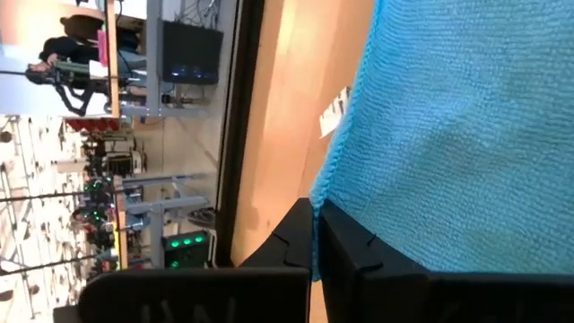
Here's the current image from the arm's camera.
In camera coordinates, the spot at (22,257) has a depth of 3.52 m.
The estimated depth of the spot at (242,21) from the camera is 0.25 m.
The range from the camera to the spot at (118,208) is 2.66 m.
The range from the camera to the spot at (103,37) is 2.42 m.
Of the spot at (101,183) and the spot at (123,161), the camera is farther from the spot at (123,161).
